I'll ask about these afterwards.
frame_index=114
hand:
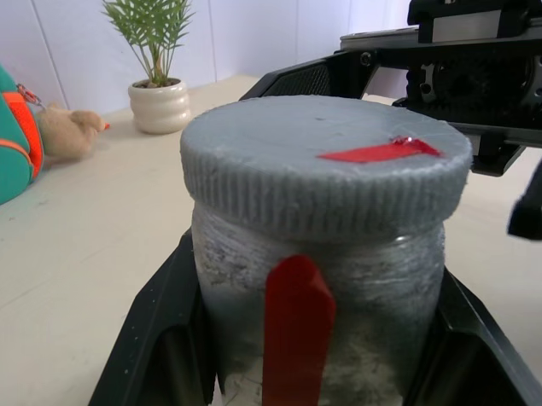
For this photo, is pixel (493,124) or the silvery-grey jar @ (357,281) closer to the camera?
silvery-grey jar @ (357,281)
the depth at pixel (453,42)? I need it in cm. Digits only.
10.0
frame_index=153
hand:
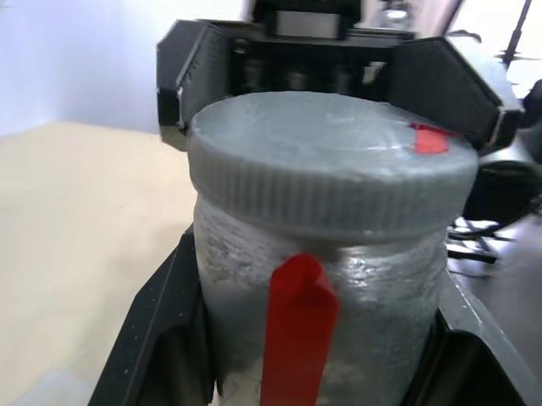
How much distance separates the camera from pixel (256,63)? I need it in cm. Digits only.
11.1
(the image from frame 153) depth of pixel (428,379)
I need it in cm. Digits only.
6.2
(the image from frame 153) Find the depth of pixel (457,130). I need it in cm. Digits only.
6.9
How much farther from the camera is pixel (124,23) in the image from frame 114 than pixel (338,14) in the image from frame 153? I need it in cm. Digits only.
44.2
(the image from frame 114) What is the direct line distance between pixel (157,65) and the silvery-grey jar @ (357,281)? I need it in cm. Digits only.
63.0
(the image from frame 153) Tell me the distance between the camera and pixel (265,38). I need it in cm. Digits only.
10.8
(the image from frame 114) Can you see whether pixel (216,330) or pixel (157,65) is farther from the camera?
pixel (157,65)
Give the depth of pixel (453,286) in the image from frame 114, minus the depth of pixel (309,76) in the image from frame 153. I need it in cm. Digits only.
-4.6
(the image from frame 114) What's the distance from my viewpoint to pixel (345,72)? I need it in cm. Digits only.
12.5
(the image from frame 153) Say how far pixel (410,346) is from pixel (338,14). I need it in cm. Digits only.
10.2
